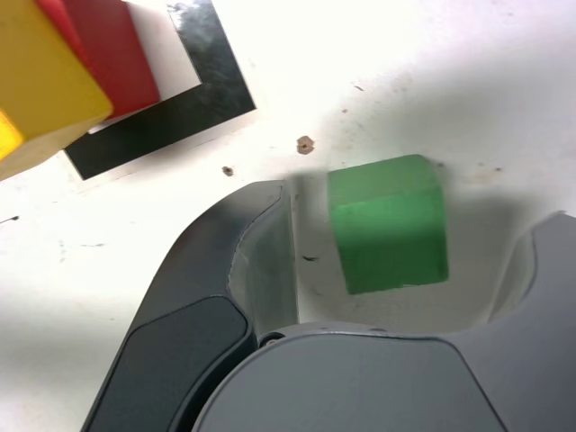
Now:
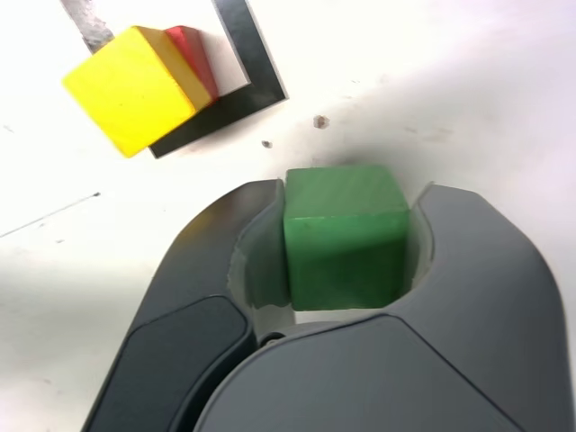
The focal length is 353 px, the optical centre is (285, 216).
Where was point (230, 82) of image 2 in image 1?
[176, 81]
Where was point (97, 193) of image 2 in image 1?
[16, 217]
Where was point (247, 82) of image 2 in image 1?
[199, 82]
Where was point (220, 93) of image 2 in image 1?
[163, 95]
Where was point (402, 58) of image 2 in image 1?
[433, 54]
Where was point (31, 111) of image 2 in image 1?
out of view
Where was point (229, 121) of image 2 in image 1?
[176, 136]
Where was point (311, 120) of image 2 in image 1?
[292, 141]
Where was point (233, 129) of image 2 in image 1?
[182, 147]
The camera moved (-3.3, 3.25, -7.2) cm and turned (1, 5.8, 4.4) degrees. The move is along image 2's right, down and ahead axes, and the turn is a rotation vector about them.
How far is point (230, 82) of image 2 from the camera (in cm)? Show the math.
Same point in image 1: (176, 81)
Lens distortion: small
With the camera's turn undone = (176, 81) rotated by (-1, -5.8, -4.4) degrees = (126, 93)
Parallax in x = 126 - 230 = -104 px
Pixels from centre = 126 - 285 = -159 px
Depth = (focal length × move right - pixels from centre × move ahead) / parallax = (353 × (-3.3) - (-159) × (-7.2)) / (-104) = (-1164.9 - 1144.8) / (-104) = -2309.7 / (-104) = 22.2 cm
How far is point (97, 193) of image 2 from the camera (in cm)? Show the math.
Same point in image 1: (16, 217)
Lens distortion: small
With the camera's turn undone = (16, 217) rotated by (-1, -5.8, -4.4) degrees = (-44, 247)
Parallax in x = -44 - 97 = -141 px
Pixels from centre = -44 - 285 = -329 px
Depth = (focal length × move right - pixels from centre × move ahead) / parallax = (353 × (-3.3) - (-329) × (-7.2)) / (-141) = (-1164.9 - 2368.8) / (-141) = -3533.7 / (-141) = 25.1 cm
